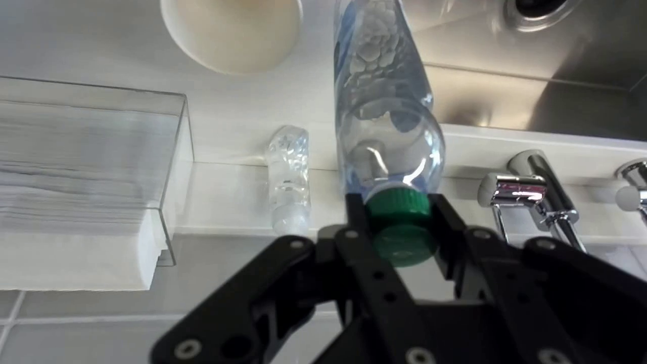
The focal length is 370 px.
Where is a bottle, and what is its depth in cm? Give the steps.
Location: (286, 153)
Edge pixels: (269, 180), (308, 179)
Apparent span = sqrt((308 - 269)**2 + (180 - 179)**2) = 39 px
True span ~ 4.7 cm
Depth = focal length * true span / apparent span = 370 * 4.7 / 39 = 44.6 cm
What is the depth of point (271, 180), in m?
0.449
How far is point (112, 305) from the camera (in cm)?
38.3
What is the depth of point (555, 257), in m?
0.113
